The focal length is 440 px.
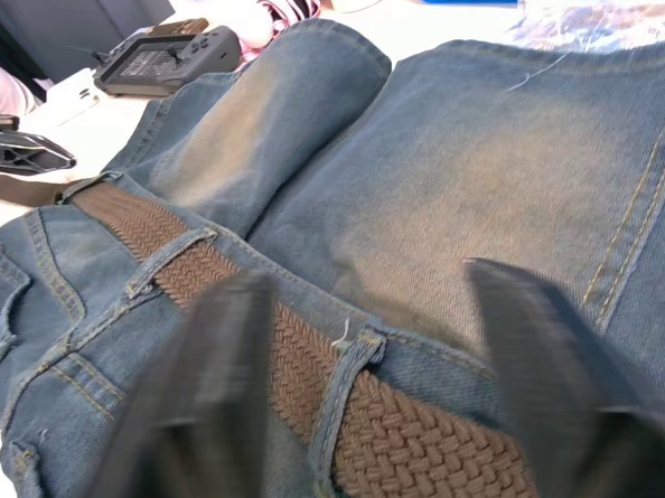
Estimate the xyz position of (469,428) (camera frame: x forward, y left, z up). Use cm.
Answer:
(10.9, -3.5, -4.5)

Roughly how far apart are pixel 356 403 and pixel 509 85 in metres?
0.194

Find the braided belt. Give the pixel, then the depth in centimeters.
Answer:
[317,376], 13.9 centimeters

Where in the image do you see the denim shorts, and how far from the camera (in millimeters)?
[450, 195], 194 millimeters

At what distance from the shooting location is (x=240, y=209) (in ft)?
0.771

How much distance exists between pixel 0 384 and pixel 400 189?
0.637ft

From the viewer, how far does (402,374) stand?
0.446 ft

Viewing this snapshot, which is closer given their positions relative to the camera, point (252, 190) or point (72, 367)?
point (72, 367)

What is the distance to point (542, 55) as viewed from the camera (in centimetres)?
23.9

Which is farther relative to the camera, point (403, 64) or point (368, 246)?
point (403, 64)

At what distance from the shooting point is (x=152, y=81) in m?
0.446

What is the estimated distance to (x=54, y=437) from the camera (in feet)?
0.515

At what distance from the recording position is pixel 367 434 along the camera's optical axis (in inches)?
4.52

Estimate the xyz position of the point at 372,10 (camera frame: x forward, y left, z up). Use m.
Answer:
(0.439, -0.040, 0.242)

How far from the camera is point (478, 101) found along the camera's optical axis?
23.2 cm

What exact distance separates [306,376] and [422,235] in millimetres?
79

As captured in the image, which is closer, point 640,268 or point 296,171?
point 640,268

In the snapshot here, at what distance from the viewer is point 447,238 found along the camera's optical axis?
0.591 ft

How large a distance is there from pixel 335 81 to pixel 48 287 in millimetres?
207
